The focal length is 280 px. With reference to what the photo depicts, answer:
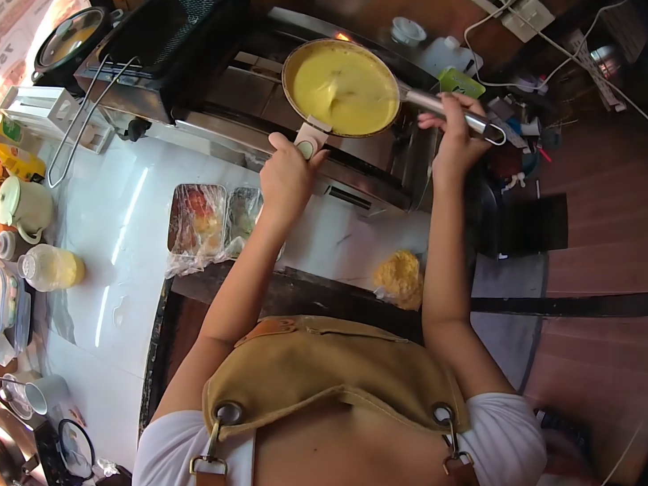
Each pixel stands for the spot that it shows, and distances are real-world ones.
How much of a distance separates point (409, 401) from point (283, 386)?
0.109 m

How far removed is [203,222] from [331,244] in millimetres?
257

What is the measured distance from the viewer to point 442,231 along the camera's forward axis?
1.048ft

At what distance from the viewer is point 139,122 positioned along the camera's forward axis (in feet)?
1.305

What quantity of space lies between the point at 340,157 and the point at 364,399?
1.201 feet

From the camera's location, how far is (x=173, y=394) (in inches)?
8.18

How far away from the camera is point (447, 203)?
29.8 cm

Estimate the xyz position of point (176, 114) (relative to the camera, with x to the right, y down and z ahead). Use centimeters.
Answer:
(-23.2, -20.8, 35.8)

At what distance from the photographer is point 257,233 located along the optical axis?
0.329m

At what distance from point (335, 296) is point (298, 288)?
0.077 metres

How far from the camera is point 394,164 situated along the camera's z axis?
0.564 m

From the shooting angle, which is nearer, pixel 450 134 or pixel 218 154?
pixel 450 134

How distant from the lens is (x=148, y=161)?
475 millimetres

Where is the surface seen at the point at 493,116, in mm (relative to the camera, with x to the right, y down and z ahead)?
(531, -385, 659)

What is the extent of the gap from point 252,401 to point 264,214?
221 mm

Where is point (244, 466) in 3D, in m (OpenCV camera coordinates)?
(-0.052, 0.160, 0.141)

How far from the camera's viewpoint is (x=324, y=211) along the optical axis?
560 millimetres

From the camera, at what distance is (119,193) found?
0.455 meters

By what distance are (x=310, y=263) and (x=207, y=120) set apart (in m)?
0.330
